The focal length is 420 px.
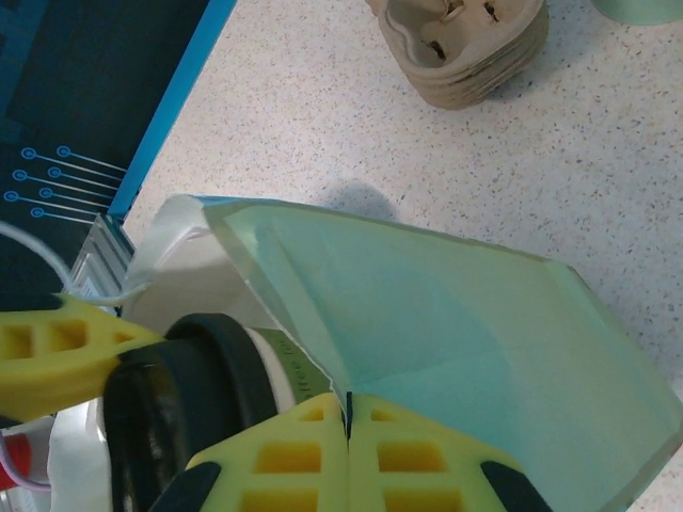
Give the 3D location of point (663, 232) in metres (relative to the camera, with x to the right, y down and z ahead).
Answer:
(0.221, -0.020, 0.285)

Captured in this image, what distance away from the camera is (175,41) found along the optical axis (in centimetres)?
62.9

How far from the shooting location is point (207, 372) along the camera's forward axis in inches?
4.50

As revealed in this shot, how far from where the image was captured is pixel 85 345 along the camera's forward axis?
12.7 cm

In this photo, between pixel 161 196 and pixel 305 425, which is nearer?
pixel 305 425

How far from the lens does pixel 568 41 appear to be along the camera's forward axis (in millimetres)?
333

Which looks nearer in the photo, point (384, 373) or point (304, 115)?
point (384, 373)

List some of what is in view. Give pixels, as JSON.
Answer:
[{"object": "pale green bag", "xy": [459, 319]}]

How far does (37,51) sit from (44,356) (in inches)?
23.29

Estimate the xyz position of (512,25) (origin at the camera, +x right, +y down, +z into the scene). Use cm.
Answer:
(11.1, -15.5, 27.2)

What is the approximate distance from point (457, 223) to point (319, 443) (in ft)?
1.05

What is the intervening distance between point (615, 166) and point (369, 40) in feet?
0.90

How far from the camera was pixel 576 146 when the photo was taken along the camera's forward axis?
1.052ft

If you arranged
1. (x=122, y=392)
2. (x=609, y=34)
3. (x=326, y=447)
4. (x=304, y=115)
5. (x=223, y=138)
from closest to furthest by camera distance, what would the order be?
(x=326, y=447) < (x=122, y=392) < (x=609, y=34) < (x=304, y=115) < (x=223, y=138)

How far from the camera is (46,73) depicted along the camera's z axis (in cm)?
54.9

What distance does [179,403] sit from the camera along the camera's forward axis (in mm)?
104

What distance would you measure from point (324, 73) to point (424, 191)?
0.20 m

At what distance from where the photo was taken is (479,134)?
1.195 ft
